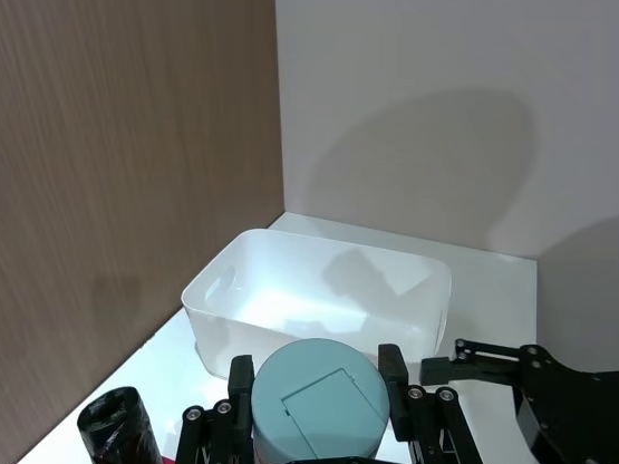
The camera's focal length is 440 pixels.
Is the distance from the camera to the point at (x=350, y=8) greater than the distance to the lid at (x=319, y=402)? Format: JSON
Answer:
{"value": true}
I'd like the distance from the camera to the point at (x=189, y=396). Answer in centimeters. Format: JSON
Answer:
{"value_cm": 54.0}
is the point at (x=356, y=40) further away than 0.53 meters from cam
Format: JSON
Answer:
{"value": true}
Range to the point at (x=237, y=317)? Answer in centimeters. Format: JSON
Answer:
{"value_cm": 64.7}
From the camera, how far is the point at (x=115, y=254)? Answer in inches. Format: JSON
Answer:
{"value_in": 21.2}
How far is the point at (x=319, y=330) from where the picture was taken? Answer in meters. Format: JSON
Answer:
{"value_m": 0.637}
